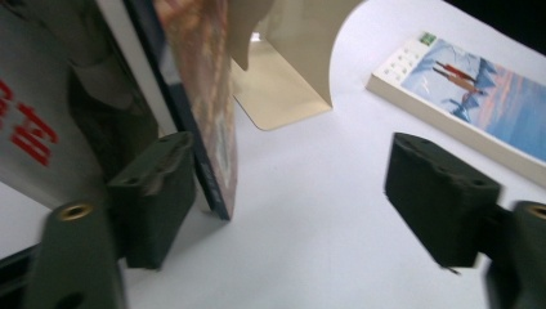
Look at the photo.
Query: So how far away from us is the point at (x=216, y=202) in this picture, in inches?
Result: 6.5
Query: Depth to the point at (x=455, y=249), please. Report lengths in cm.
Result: 7.1
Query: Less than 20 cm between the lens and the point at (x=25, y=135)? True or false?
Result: True
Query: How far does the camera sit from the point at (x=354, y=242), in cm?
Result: 19.6
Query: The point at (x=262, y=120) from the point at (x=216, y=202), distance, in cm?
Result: 11.1
